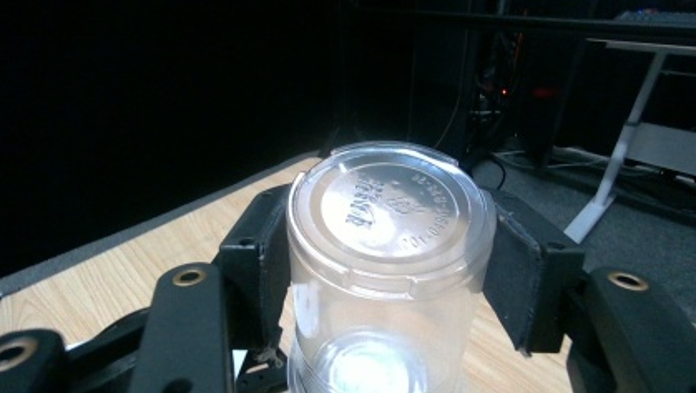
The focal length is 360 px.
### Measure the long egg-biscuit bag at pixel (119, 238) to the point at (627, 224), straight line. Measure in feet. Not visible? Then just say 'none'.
none

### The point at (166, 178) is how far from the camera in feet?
The camera is 3.6 ft from the point at (166, 178).

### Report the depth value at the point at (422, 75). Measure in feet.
Its depth is about 4.9 ft.

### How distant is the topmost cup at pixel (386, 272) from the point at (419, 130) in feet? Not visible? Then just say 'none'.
The distance is about 5.3 ft.

